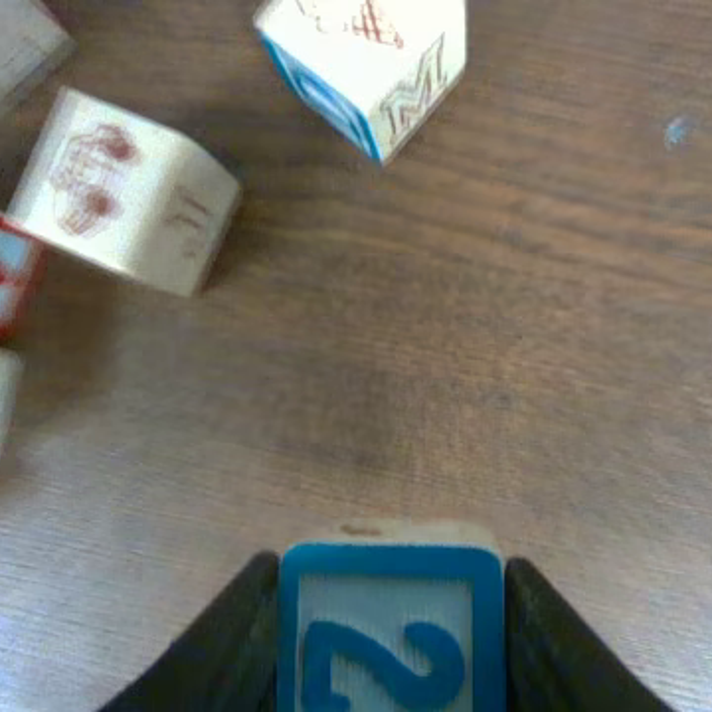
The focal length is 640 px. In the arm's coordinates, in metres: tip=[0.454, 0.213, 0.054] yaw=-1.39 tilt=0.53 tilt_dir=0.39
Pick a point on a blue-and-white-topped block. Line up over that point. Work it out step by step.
Blue-and-white-topped block: at (392, 586)
Spot straight below the gripper: (388, 589)
Gap right in the image ≈ 0.002 m
Gap up in the image ≈ 0.006 m
Image right, in the arm's axes = (cos(yaw), sin(yaw)) = (cos(-1.39), sin(-1.39)) = (0.180, -0.984)
Image up, in the arm's axes = (-sin(yaw), cos(yaw)) = (0.984, 0.180)
Move = gap right · image right + gap up · image up = 0.002 · (0.180, -0.984) + 0.006 · (0.984, 0.180) = (0.006, -0.001) m
Goal = tip + move = (0.454, 0.213) + (0.006, -0.001) = (0.460, 0.212) m
Distance to move = √(0.006² + (-0.001)²) = 0.006 m
Lined up before the move (within 0.02 m)? 0.006 < 0.02, so yes
